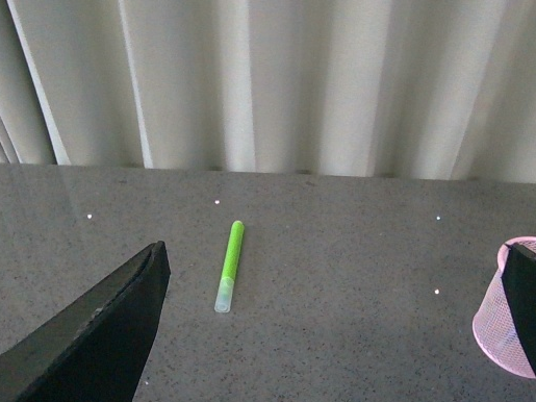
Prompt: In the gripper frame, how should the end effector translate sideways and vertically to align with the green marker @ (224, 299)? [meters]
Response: Left: 0.082m and down: 0.263m.

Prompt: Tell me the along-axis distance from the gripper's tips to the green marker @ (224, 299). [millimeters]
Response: 232mm.

